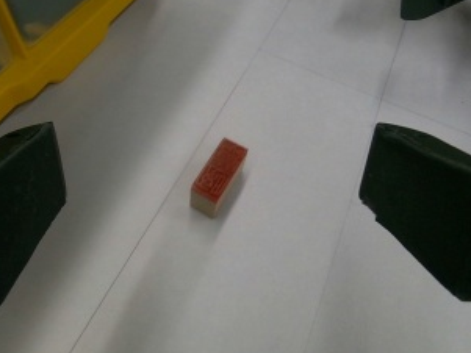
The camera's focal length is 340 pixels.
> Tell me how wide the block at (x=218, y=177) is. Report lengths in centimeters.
Maybe 1.6 centimeters.
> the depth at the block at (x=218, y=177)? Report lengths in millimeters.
That's 170 millimeters.
